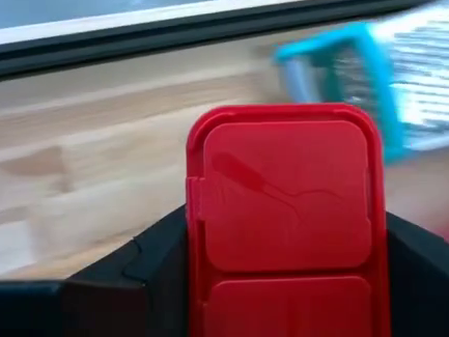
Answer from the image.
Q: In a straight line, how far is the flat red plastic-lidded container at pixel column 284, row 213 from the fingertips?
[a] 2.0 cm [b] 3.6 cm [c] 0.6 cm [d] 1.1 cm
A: b
